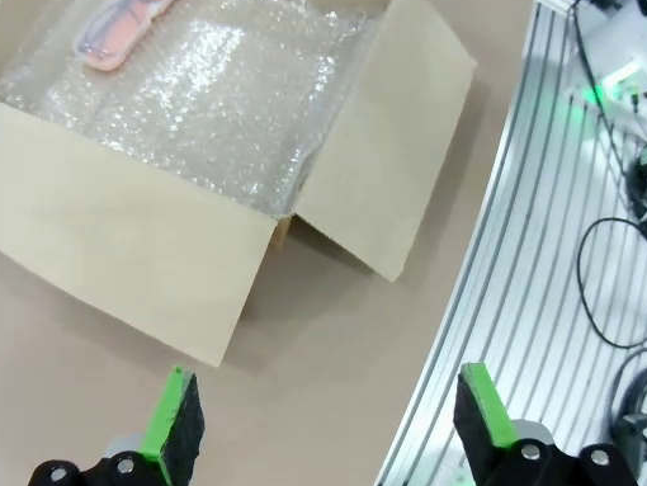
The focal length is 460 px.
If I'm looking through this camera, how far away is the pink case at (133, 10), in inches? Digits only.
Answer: 15.8
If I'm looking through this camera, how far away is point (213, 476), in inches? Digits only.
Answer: 14.1
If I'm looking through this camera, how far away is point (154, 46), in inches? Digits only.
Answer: 16.7
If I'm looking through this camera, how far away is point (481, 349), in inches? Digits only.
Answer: 21.9
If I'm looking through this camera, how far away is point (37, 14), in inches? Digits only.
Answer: 15.2
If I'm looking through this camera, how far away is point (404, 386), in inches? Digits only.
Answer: 15.5
